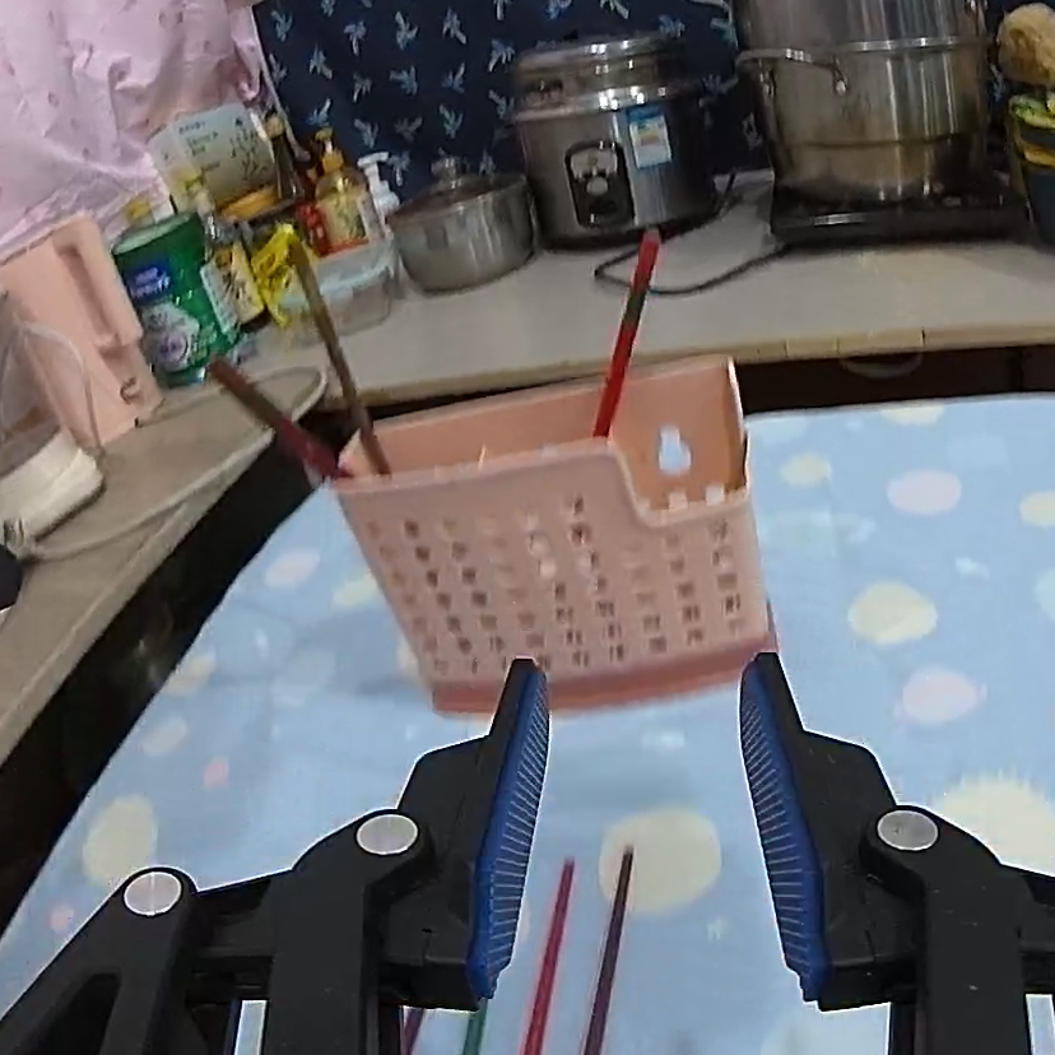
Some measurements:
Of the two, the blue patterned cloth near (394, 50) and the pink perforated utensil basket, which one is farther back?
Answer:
the blue patterned cloth
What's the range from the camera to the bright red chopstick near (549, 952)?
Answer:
11.0 inches
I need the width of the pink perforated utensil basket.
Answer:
7.1 inches
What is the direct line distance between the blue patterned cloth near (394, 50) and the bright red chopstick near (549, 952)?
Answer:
50.3 inches
